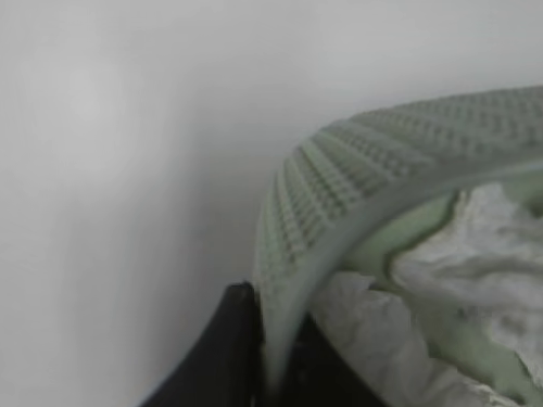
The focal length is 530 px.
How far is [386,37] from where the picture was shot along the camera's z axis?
233mm

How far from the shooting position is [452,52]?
238 mm

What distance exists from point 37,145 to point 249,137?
0.293 feet

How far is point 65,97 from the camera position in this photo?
21.9 cm

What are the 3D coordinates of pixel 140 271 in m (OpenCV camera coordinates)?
(-0.058, 0.030, 0.236)

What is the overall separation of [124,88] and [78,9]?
0.036 meters

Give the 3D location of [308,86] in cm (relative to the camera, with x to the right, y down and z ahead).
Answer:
(1.6, -5.1, 23.2)

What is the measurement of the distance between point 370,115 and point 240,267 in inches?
3.47

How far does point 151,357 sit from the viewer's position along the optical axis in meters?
0.243

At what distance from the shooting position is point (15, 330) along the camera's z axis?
0.764 feet

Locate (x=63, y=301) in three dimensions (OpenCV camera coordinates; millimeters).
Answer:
(-91, 43, 234)

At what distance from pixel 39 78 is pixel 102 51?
28 mm

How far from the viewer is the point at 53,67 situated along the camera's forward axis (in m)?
0.217

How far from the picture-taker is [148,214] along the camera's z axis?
0.232 meters

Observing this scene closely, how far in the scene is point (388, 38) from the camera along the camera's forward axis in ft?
0.765

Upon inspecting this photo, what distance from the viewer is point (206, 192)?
0.234 m

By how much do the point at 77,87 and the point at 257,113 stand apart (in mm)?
76
